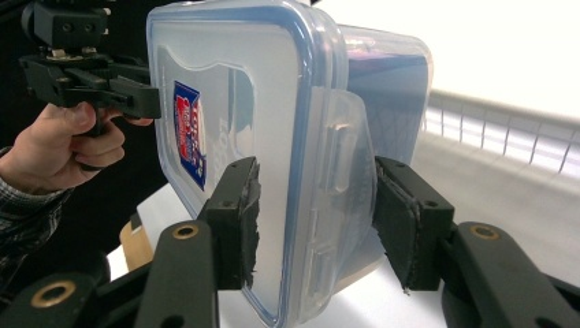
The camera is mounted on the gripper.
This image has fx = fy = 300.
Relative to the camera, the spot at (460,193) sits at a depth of 32.6 cm.
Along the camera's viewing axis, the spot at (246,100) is 11.6 cm out.
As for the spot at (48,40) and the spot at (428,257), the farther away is the spot at (48,40).
